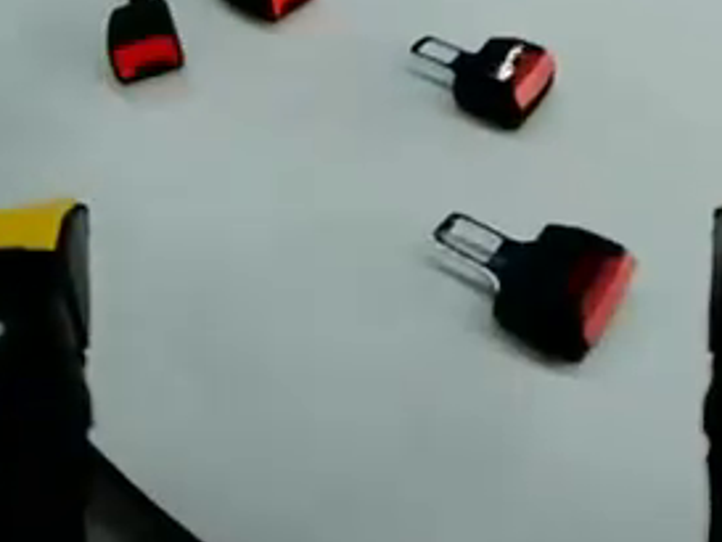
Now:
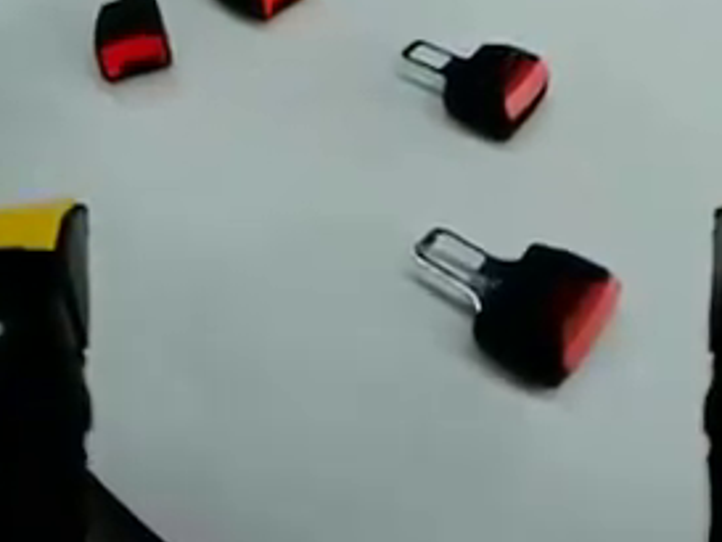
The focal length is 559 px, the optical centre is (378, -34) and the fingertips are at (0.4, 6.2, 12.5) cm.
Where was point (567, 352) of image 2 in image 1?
[587, 327]
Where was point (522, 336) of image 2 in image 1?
[542, 313]
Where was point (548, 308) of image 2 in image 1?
[567, 284]
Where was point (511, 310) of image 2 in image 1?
[530, 288]
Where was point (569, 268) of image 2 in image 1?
[586, 245]
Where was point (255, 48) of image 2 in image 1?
[265, 48]
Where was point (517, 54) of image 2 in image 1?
[523, 47]
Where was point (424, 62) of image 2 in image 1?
[433, 57]
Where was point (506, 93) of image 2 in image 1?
[515, 84]
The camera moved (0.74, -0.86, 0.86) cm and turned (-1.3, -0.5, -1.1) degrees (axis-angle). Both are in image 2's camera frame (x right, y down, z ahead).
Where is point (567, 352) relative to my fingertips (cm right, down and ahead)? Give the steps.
In image 1: (587, 327)
Lens distortion: too large to triangulate
Depth by eye ≈ 16.1 cm
Right of the camera ≈ 6.9 cm
Down from the camera ≈ 14.2 cm
Offset = (right, down, depth) - fingertips = (6.9, 14.2, 16.1) - (0.4, 6.2, 12.5) = (6.5, 8.0, 3.6) cm
Would the fingertips close on that exact spot? no
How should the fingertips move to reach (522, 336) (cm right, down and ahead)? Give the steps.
In image 1: (542, 313)
Lens distortion: too large to triangulate
Depth by eye ≈ 17.1 cm
Right of the camera ≈ 5.4 cm
Down from the camera ≈ 13.9 cm
Offset = (right, down, depth) - fingertips = (5.4, 13.9, 17.1) - (0.4, 6.2, 12.5) = (5.0, 7.7, 4.6) cm
Would the fingertips close on that exact spot? no
